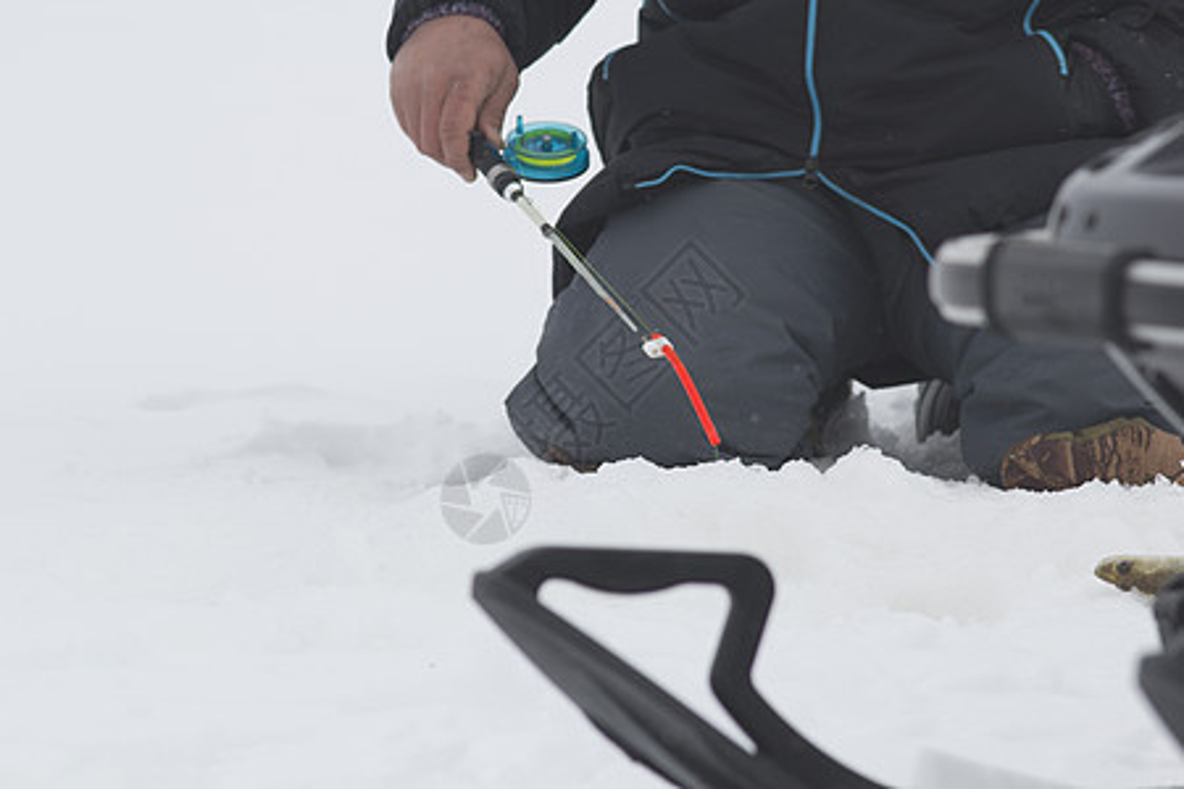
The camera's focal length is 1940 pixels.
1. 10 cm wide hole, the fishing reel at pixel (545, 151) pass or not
Yes.
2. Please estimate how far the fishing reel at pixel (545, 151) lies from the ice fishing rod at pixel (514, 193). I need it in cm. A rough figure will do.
Approx. 11 cm.
